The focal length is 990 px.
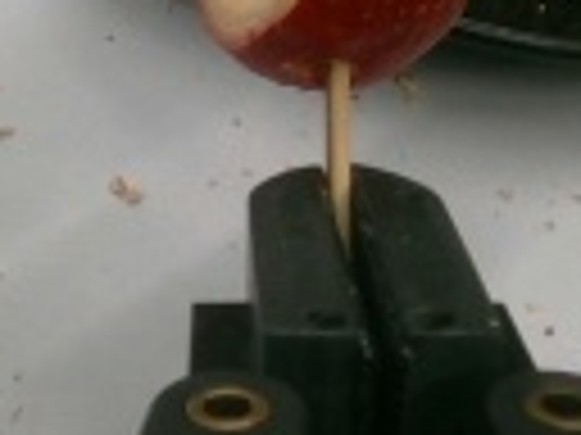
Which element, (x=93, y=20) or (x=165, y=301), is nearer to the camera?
(x=165, y=301)

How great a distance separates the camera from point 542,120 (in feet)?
0.601

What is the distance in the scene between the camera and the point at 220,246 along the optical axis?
15.2 centimetres

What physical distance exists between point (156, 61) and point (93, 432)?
70 mm

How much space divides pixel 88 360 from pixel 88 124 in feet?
0.140

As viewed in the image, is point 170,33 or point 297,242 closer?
point 297,242

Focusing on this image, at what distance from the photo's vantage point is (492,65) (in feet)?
0.619

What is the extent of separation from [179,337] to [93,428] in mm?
18

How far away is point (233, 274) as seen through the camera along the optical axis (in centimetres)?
15.0

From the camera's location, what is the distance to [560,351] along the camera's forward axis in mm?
154

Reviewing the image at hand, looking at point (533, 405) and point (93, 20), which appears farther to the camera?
point (93, 20)

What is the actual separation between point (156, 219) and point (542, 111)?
7.7 cm

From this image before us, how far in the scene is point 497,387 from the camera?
0.242 ft

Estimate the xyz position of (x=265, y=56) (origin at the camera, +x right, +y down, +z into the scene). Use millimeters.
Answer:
(-2, -16, 95)

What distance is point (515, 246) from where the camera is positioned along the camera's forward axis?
16.4cm

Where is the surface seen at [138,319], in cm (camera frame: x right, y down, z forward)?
(-2.2, 1.5, 14.2)

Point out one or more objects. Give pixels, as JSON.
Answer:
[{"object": "thin wooden skewer", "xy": [338, 115]}]

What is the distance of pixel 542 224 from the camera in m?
0.168
